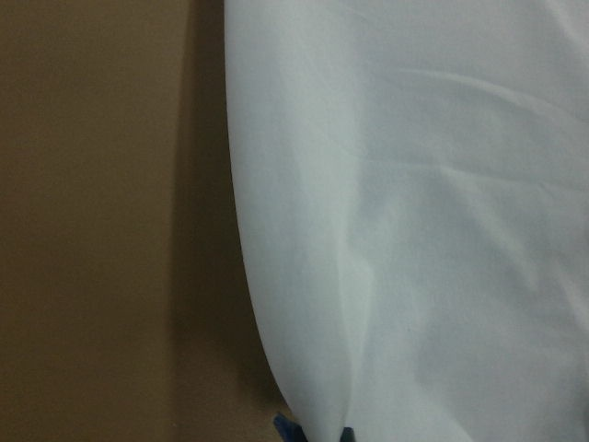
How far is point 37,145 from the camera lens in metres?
0.18

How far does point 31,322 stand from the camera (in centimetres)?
17.2

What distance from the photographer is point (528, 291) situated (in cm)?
23.8

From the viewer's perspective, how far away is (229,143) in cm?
20.2

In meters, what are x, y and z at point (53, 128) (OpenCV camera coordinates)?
(-0.104, -0.041, 0.184)

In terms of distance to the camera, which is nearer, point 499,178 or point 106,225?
point 106,225

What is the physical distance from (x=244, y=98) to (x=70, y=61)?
0.08m

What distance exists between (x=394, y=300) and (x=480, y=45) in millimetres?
161

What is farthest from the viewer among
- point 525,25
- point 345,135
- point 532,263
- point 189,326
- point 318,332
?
point 525,25

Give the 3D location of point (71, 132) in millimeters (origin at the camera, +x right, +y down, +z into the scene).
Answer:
(-97, -40, 185)

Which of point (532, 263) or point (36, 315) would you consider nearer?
point (36, 315)

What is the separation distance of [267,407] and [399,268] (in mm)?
93

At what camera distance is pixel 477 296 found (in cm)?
22.8

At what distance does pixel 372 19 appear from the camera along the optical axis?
23.5 centimetres

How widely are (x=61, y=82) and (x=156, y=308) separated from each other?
0.11 metres

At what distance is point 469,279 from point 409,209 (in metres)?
0.05

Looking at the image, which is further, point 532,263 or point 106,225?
point 532,263

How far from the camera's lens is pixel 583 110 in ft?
0.88

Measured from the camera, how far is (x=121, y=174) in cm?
18.9

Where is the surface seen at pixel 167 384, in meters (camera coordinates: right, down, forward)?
(-0.054, 0.068, 0.182)

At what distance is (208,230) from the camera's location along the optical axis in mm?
195

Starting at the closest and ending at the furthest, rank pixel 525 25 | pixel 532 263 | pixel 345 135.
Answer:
pixel 345 135 → pixel 532 263 → pixel 525 25

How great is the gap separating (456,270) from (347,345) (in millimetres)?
78
